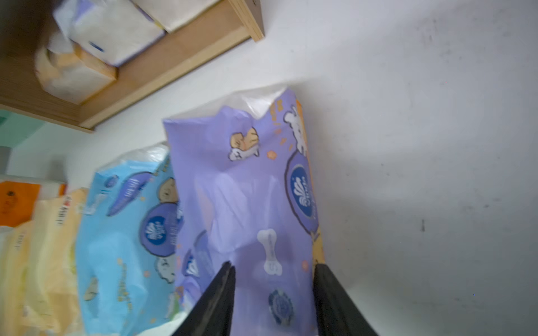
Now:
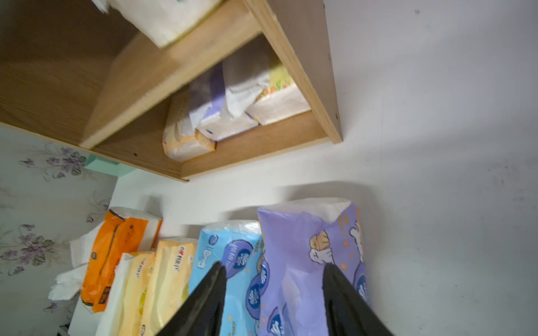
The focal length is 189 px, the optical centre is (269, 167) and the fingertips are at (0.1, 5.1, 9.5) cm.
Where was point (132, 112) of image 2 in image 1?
out of view
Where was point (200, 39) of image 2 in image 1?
out of view
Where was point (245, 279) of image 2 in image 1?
[138, 209]
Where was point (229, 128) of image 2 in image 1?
[124, 40]
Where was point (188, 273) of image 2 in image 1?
[76, 226]
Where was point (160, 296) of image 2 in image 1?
[39, 261]
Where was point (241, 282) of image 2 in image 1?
[132, 214]
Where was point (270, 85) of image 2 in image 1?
out of view
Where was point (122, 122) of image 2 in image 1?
out of view
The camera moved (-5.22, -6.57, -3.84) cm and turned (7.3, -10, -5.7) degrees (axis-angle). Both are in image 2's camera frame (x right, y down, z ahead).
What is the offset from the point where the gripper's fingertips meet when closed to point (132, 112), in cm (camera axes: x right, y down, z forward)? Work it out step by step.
In image 1: out of view, so can't triangulate
Depth ~ 19.5 cm
Right of the camera ~ -14.2 cm
Down from the camera ~ -5.3 cm
From the fingertips = (right, down, depth) - fingertips = (-14.2, -5.3, 19.5) - (0.1, 5.1, 9.5) = (-14.3, -10.4, 10.0) cm
Between the fingers? no
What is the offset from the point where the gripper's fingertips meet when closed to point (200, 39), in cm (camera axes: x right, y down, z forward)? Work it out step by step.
In image 1: out of view, so can't triangulate
Depth ~ 14.6 cm
Right of the camera ~ -5.4 cm
Down from the camera ~ -9.3 cm
From the fingertips = (right, down, depth) - fingertips = (-5.4, -9.3, 14.6) - (0.1, 5.1, 9.5) = (-5.5, -14.4, 5.1) cm
Between the fingers? no
